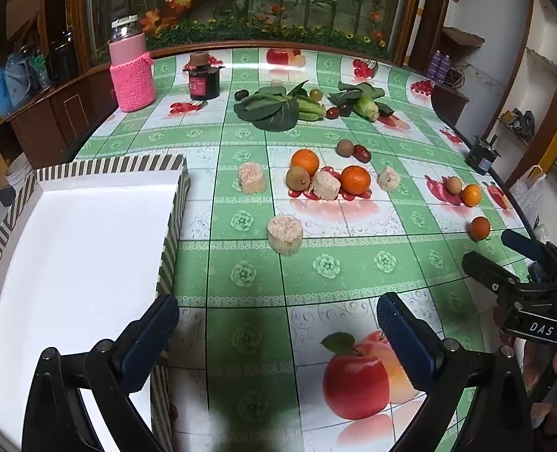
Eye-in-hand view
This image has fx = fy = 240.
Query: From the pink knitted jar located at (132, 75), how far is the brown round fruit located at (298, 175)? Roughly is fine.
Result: Roughly 14 inches.
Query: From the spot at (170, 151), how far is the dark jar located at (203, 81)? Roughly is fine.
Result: Roughly 7 inches.
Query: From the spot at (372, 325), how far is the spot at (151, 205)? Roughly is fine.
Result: Roughly 9 inches.
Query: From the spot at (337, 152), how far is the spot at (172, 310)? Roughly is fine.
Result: Roughly 11 inches.
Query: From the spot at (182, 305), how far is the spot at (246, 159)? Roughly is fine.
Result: Roughly 7 inches.
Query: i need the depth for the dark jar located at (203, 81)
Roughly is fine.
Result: The camera is 13 inches from the dark jar located at (203, 81).
